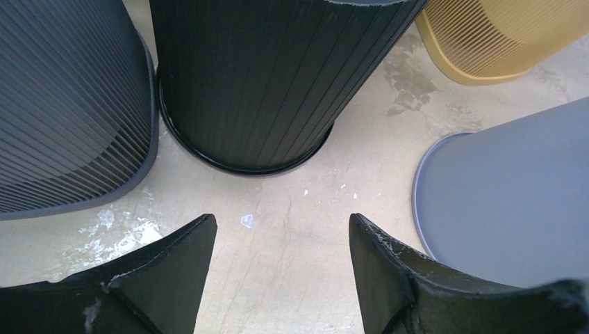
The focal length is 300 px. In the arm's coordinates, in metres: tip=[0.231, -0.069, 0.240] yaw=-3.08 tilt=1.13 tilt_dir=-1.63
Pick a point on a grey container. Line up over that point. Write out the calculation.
Grey container: at (78, 121)
Spot straight below the gripper: (241, 239)
Gap right in the picture ≈ -0.128 m
Gap up in the picture ≈ 0.068 m
Picture right, in the arm's axes = (cos(yaw), sin(yaw)) = (cos(-3.08), sin(-3.08)) = (-0.998, -0.062)
Picture up, in the arm's axes = (-sin(yaw), cos(yaw)) = (0.062, -0.998)
Move = gap right × picture right + gap up × picture up = -0.128 × (-0.998, -0.062) + 0.068 × (0.062, -0.998) = (0.132, -0.060) m
Target = tip + move = (0.231, -0.069) + (0.132, -0.060) = (0.363, -0.129) m
Distance to move = √(0.132² + (-0.060)²) = 0.145 m
Lined up already (within 0.02 m)? 0.145 ≥ 0.02, so no
